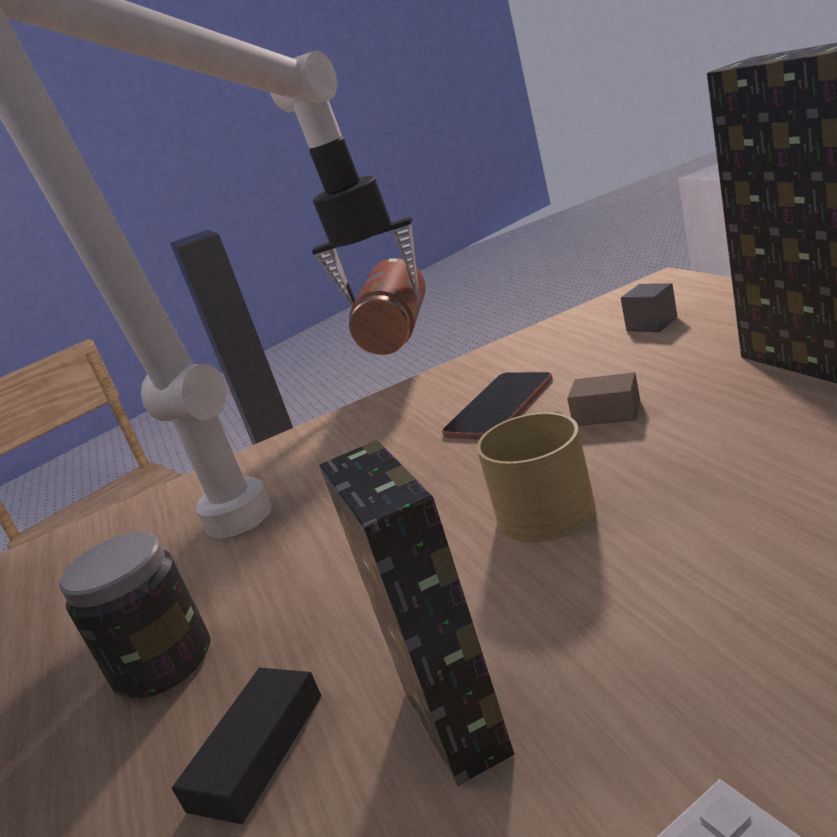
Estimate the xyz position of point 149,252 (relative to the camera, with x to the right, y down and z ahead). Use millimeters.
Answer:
(-1438, -888, 4196)

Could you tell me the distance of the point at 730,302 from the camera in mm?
983

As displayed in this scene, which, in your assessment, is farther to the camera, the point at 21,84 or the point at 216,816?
the point at 21,84

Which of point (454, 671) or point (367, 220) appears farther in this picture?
point (367, 220)

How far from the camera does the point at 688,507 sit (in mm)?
624

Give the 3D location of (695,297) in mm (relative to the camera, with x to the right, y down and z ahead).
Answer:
(364, -159, 1031)

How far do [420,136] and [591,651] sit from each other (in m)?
5.214

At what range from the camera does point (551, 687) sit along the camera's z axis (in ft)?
1.623

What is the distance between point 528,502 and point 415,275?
467 millimetres

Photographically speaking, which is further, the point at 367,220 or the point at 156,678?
the point at 367,220

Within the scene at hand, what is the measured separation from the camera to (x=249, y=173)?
4518 millimetres

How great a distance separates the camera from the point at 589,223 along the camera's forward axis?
17.442 feet

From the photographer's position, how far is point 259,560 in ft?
2.414

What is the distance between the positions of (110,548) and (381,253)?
4.760 metres

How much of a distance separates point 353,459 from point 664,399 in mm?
456

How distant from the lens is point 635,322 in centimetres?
97.6

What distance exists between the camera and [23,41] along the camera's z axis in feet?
12.067
